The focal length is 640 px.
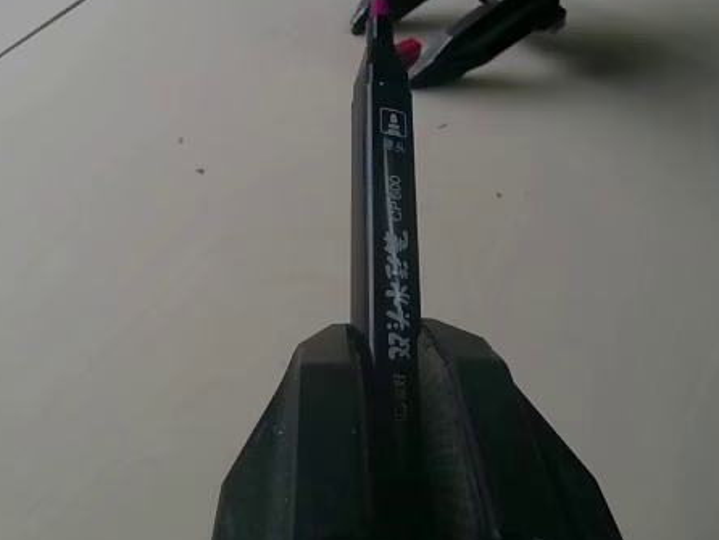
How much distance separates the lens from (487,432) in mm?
68

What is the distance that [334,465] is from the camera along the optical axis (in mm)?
63

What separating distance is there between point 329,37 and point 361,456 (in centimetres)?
27.5

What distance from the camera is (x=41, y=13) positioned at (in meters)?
0.294

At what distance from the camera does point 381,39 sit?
122 mm

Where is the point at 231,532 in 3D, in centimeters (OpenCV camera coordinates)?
(-1.3, 2.6, 6.1)

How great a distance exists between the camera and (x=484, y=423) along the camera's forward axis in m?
0.069

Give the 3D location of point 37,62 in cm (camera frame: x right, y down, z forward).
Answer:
(-14.0, -9.1, 27.2)

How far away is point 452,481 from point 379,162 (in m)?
0.057

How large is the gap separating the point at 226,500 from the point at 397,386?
0.032m

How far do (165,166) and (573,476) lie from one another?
20.8 cm

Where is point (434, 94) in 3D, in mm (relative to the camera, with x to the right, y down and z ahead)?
(33, -77, 285)

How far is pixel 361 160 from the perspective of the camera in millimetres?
110

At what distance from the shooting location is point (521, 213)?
0.247 meters

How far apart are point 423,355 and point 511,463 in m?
0.027

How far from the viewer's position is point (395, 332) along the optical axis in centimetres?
9.4

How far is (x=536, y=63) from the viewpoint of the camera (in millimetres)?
312
